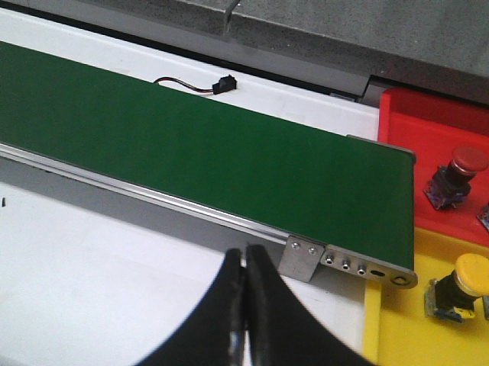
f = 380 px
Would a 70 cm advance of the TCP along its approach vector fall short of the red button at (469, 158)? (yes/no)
No
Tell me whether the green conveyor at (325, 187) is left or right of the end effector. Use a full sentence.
From the hand's current position, the green conveyor at (325, 187) is to the right.
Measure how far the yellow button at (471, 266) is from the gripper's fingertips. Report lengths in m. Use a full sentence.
The separation between the fingertips and the yellow button at (471, 266) measures 0.286 m.
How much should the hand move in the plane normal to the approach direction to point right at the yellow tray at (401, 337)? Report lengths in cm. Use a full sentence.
The alignment correction needed for the yellow tray at (401, 337) in the end effector's frame is 14.3 cm to the right and 19.5 cm down.
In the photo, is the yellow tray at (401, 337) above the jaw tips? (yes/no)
No.
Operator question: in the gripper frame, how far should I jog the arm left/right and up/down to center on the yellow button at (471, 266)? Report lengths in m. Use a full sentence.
The in-plane displacement from the gripper axis to the yellow button at (471, 266) amounts to 0.191 m to the right and 0.116 m down.
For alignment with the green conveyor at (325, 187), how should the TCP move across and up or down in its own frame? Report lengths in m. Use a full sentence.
The alignment correction needed for the green conveyor at (325, 187) in the tool frame is 0.078 m to the right and 0.073 m down.
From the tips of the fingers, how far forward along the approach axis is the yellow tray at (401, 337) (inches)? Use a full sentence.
Counting only the direction the gripper points, the yellow tray at (401, 337) is ahead of the jaw tips by 7.1 in.
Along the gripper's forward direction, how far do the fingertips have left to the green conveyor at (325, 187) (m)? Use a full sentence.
Moving straight along its axis, the tool tip reaches the level of the green conveyor at (325, 187) after 0.250 m.
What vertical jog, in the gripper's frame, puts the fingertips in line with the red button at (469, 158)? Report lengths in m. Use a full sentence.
The up/down move of the end effector in its own frame that lines it up with the red button at (469, 158) is 0.057 m down.
